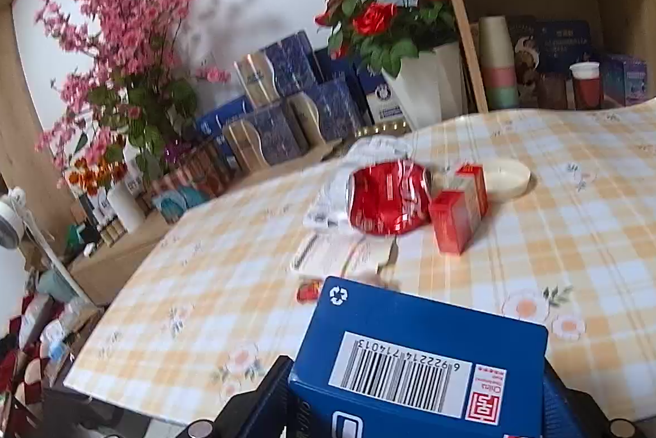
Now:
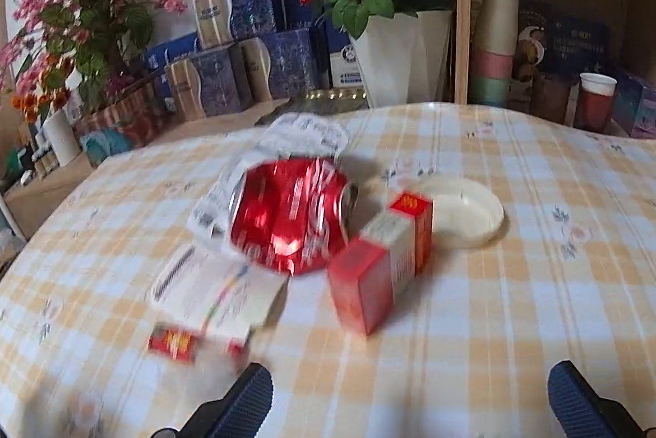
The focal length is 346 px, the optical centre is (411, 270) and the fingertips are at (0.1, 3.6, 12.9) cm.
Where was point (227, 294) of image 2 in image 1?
[355, 252]
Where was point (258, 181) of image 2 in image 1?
[361, 179]
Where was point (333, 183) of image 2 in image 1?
[415, 170]
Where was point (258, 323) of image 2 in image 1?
[383, 262]
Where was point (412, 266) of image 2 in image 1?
[478, 212]
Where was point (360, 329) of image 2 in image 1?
[455, 249]
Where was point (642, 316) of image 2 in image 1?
[641, 213]
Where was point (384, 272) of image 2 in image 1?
[463, 207]
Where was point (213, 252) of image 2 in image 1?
[334, 233]
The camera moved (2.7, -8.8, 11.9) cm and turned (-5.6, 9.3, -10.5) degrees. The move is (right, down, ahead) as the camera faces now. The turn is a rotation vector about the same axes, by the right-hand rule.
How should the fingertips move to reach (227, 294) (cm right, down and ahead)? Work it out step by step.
In image 1: (355, 252)
Lens distortion: large, but it mostly cancels out here
Corrected for the turn = (355, 252) rotated by (5.6, -9.3, 10.5) degrees = (302, 201)
Parallax in y = 201 − 294 = -93 px
Pixels from centre = 201 − 270 = -69 px
Depth = (focal length × move down − pixels from centre × move ahead) ÷ parallax = (346 × (-8.8) − (-69) × 11.9) ÷ (-93) = (-3044.8 − (-821.1)) ÷ (-93) = -2223.7 ÷ (-93) = 23.9 cm
Right of the camera ≈ -14.1 cm
Down from the camera ≈ 1.8 cm
From the fingertips = (right, down, depth) − fingertips = (-14.1, 1.8, 23.9) − (0.1, 3.6, 12.9) = (-14.2, -1.8, 11.0) cm
If I closed now, would that point be between the fingertips? no
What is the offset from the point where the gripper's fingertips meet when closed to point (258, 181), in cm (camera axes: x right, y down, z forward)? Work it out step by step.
In image 1: (361, 179)
Lens distortion: too large to triangulate
Estimated depth ≈ 25.0 cm
Right of the camera ≈ -12.2 cm
Down from the camera ≈ -7.1 cm
From the fingertips = (right, down, depth) − fingertips = (-12.2, -7.1, 25.0) − (0.1, 3.6, 12.9) = (-12.3, -10.7, 12.1) cm
If I closed now, would that point be between the fingertips? no
